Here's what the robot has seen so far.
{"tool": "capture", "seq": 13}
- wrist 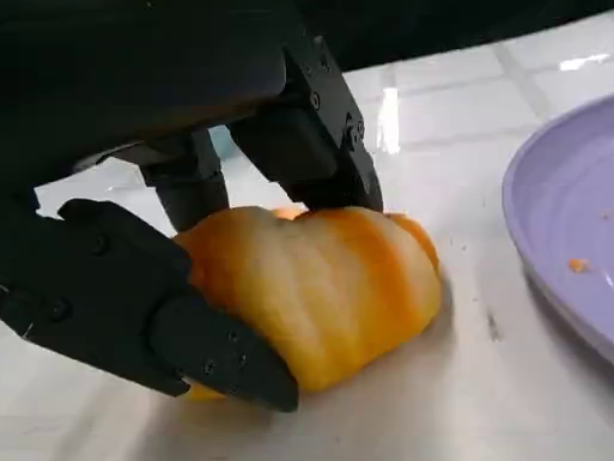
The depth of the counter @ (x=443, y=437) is 124 mm.
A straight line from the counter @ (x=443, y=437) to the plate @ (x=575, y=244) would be 86 mm long.
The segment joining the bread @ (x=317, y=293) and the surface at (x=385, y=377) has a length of 38 mm.
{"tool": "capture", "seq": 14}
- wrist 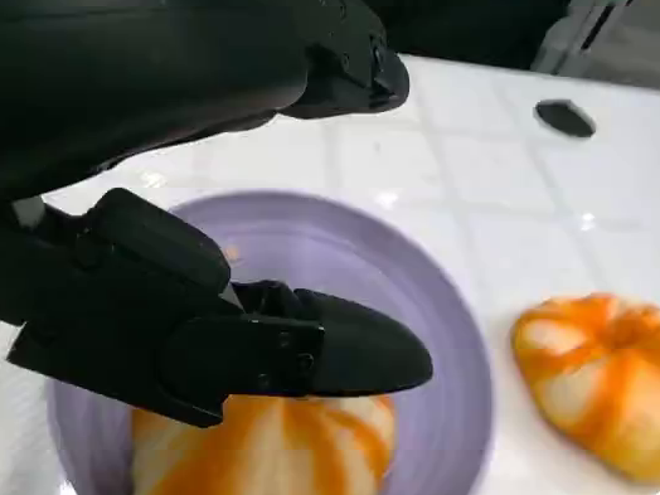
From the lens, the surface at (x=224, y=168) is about 329 mm away.
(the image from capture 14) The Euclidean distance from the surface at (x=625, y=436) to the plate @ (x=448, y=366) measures 82 mm.
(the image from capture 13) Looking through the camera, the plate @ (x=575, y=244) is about 165 mm away.
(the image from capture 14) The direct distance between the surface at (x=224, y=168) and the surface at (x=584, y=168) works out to 296 mm.
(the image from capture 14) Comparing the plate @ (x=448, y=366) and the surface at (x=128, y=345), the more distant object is the plate @ (x=448, y=366).
